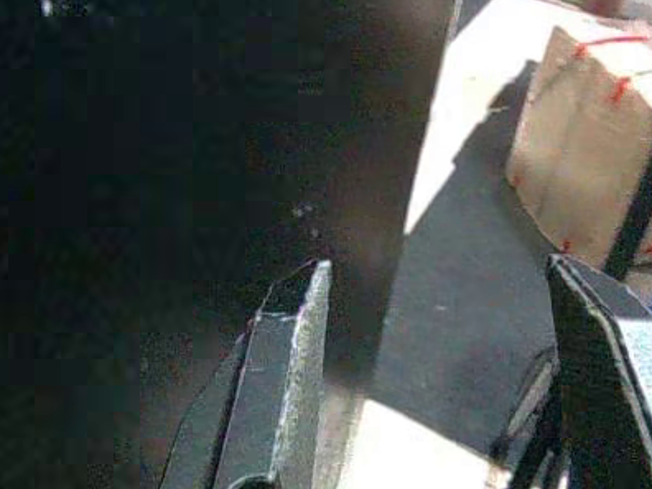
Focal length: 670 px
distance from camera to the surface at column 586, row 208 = 103.1 cm.
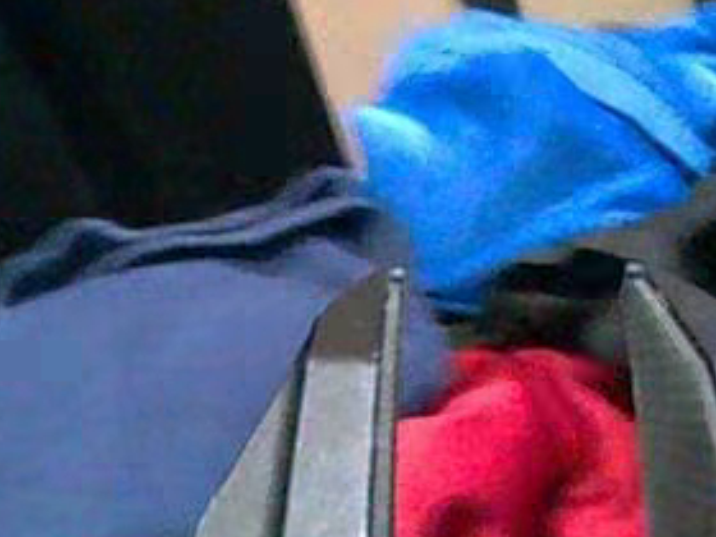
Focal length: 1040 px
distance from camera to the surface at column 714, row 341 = 8.9 cm.
